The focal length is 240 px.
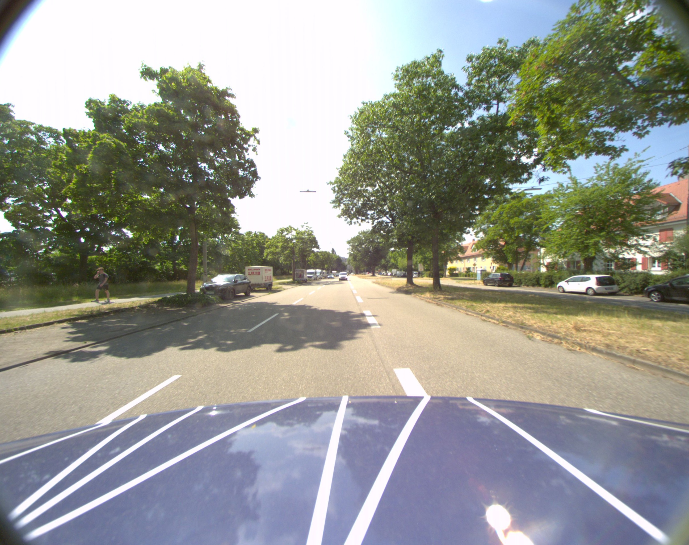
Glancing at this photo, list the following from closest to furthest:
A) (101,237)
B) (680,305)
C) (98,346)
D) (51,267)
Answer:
1. (98,346)
2. (680,305)
3. (101,237)
4. (51,267)

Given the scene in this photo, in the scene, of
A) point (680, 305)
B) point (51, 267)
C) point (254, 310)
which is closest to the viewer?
point (254, 310)

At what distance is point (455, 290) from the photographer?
62.2 ft

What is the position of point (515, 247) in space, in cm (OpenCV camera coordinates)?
(2134, -346, 3042)

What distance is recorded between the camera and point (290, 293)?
20.7 metres

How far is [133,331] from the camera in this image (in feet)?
25.0

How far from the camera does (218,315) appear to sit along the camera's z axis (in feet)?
35.1

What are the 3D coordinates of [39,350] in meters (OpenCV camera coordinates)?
(-7.27, 1.78, 5.73)

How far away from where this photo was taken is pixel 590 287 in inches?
689

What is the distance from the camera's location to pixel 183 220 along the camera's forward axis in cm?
1142

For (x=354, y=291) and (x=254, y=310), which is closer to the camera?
(x=254, y=310)

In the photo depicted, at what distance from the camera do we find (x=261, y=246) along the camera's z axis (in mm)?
60302

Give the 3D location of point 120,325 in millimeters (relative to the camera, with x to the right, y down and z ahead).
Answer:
(-7737, 1735, 8294)

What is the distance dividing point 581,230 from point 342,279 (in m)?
37.4

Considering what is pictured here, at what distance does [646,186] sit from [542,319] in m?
23.5

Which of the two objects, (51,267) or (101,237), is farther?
(51,267)

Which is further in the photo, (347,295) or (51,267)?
(51,267)

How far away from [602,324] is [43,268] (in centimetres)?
3792

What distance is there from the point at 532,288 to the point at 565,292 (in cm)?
680

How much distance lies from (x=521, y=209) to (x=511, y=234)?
346cm

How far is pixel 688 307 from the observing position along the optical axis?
41.3 ft

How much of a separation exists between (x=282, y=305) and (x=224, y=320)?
14.2ft

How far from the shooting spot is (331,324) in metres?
8.00
